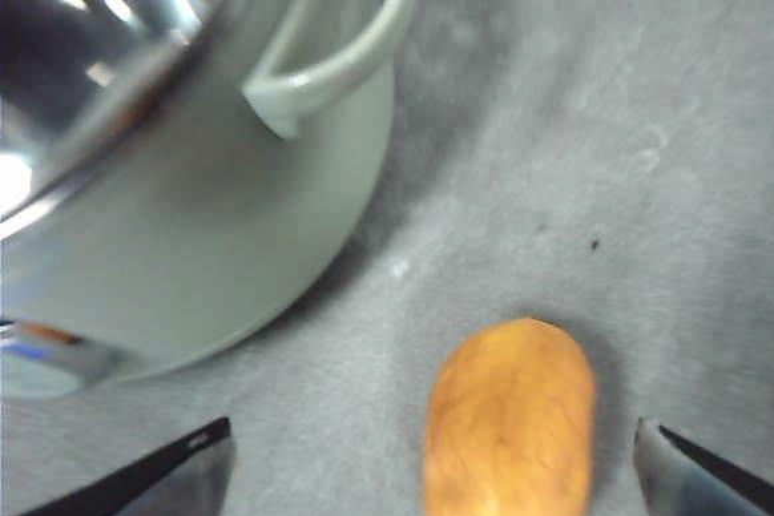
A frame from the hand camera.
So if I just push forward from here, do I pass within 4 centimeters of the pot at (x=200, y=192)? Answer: no
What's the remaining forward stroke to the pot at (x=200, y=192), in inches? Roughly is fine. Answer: 2
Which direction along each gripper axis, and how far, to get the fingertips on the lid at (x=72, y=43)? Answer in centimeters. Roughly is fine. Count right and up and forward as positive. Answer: -17, 9, 19
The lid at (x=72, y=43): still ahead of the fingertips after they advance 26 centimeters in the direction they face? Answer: no
